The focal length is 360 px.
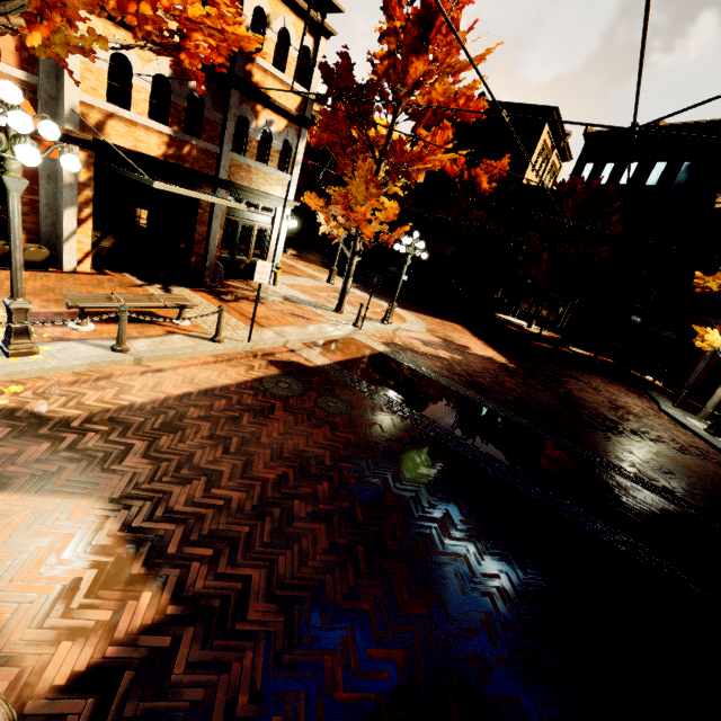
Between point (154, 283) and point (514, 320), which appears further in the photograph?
point (514, 320)

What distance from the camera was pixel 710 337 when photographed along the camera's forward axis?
14703mm

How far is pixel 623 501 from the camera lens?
24.0 ft

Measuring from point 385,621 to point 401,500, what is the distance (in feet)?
6.07

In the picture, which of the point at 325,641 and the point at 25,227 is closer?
the point at 325,641

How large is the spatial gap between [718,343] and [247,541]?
19351 mm

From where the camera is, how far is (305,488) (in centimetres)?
504

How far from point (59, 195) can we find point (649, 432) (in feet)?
61.9

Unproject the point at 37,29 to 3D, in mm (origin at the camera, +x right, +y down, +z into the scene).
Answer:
(-3431, -3515, 3832)

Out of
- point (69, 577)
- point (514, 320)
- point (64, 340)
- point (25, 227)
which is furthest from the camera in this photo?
point (514, 320)

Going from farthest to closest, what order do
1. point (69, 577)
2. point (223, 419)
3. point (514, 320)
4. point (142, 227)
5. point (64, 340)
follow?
point (514, 320), point (142, 227), point (64, 340), point (223, 419), point (69, 577)

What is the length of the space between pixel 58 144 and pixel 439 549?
7.62 metres

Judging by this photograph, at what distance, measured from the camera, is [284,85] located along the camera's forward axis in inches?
477

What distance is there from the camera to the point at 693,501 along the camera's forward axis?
825 centimetres

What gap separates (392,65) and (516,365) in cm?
1157

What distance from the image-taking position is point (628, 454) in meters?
9.74

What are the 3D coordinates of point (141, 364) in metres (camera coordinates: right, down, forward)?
(-4.09, 0.07, 6.73)

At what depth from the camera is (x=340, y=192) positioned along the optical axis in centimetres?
1106

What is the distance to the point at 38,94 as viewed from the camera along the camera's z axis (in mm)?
8227

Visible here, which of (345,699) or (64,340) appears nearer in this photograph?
(345,699)

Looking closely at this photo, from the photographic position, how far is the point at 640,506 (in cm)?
735

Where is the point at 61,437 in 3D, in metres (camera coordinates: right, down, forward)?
(-3.81, 0.98, 4.59)

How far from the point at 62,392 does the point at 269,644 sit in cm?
471
